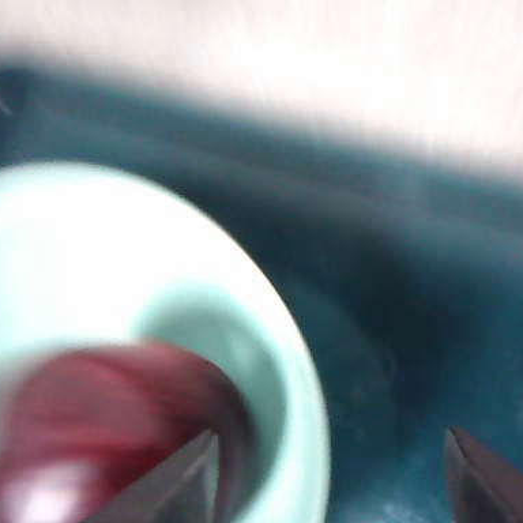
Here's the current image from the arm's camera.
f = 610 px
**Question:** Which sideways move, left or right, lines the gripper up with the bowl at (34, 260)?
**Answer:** Left

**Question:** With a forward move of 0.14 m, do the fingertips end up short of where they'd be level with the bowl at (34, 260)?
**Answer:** No

